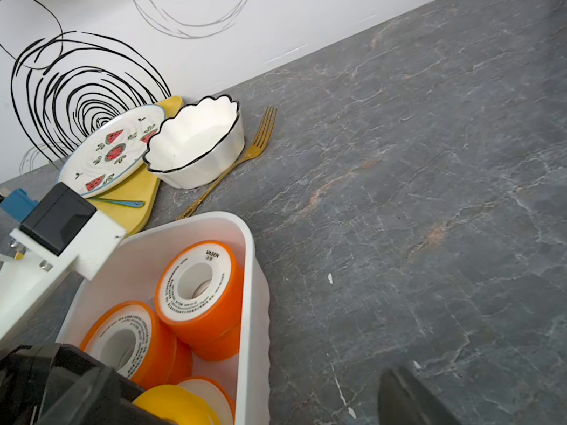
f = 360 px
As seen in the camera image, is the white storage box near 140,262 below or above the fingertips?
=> above
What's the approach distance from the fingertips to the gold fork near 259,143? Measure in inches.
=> around 14.2 inches
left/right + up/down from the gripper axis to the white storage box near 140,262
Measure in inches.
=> left: 3.9 inches and down: 4.8 inches
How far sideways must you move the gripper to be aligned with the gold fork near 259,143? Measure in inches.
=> right: 0.5 inches
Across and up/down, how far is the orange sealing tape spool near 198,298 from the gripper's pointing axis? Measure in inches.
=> left: 1.5 inches and down: 4.0 inches
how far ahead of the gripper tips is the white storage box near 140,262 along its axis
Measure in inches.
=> around 7.9 inches
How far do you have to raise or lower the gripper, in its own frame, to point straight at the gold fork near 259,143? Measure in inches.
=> down: 3.0 inches
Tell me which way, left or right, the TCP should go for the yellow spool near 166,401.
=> left
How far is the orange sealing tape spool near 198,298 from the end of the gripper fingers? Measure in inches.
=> around 6.8 inches
